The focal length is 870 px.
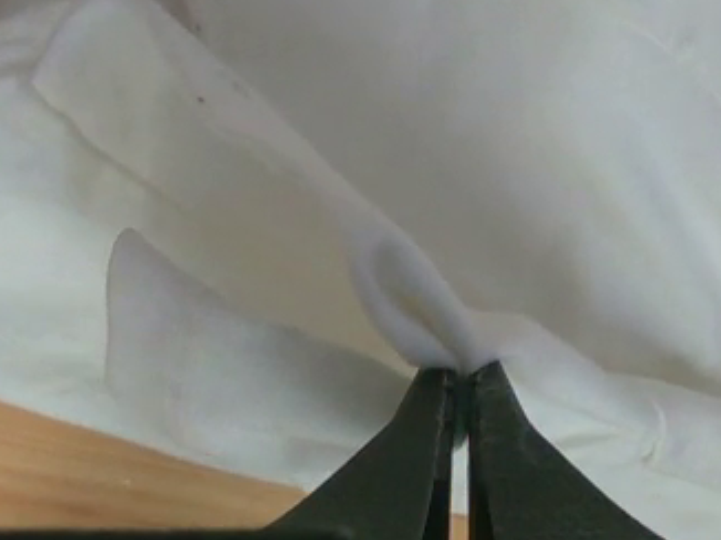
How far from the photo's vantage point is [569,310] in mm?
283

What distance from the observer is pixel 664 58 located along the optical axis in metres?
0.233

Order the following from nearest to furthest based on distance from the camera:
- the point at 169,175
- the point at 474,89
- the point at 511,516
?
the point at 511,516 < the point at 169,175 < the point at 474,89

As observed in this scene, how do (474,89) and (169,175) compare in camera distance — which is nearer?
(169,175)

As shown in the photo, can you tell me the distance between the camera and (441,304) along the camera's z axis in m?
0.152

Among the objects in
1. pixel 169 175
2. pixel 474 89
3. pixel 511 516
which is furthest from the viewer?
pixel 474 89

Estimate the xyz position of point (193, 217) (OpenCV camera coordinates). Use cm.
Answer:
(-3.7, -1.2, 20.1)

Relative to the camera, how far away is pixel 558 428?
23.3cm

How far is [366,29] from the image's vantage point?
0.208 meters

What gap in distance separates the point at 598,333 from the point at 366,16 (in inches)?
5.66

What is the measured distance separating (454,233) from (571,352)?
2.10 inches

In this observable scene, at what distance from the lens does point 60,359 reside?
239 mm

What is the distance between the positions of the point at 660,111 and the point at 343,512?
198 mm

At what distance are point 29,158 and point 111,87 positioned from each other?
0.084 ft

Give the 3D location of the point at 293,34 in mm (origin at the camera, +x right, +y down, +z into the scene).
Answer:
(-15, -55, 205)

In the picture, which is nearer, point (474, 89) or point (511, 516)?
point (511, 516)

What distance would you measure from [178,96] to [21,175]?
0.138 feet

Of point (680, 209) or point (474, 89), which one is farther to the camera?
point (680, 209)

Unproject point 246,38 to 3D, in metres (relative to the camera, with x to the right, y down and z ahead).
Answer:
(-0.026, -0.054, 0.203)

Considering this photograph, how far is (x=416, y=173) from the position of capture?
236mm

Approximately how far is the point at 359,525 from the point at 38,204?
0.495 ft

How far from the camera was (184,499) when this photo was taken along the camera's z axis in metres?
0.290

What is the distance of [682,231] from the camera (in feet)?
0.900
